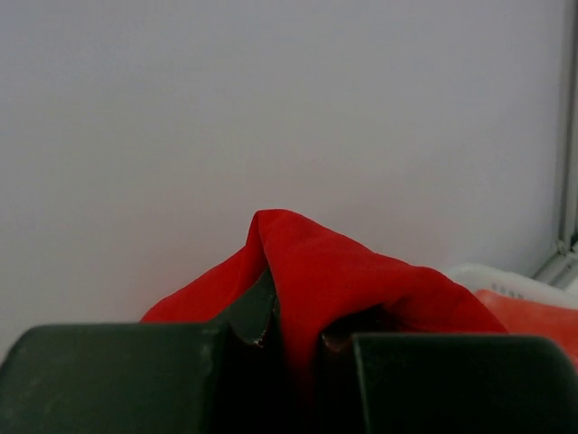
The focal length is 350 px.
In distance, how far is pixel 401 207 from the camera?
1.252ft

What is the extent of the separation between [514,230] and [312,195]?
385 mm

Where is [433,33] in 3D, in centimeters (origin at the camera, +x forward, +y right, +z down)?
(33.5, 13.5, -17.7)

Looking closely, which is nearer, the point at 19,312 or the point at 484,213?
the point at 19,312

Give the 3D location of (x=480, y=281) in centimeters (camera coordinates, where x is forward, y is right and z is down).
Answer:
(43.8, 23.4, 8.0)

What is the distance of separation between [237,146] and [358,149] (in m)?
0.120

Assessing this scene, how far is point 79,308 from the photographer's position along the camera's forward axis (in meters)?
0.237

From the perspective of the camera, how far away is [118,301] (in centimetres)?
25.0

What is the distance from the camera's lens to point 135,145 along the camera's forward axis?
227 millimetres

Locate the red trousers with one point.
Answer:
(352, 272)

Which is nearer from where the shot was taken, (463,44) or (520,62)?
(463,44)

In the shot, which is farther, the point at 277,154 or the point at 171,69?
the point at 277,154

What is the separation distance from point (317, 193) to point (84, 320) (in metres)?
0.204

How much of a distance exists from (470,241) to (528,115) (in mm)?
183

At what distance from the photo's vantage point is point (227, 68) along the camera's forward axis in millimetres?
244

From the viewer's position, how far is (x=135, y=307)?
25.8 centimetres

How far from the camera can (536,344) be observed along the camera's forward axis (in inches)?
1.34

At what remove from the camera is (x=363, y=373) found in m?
0.031
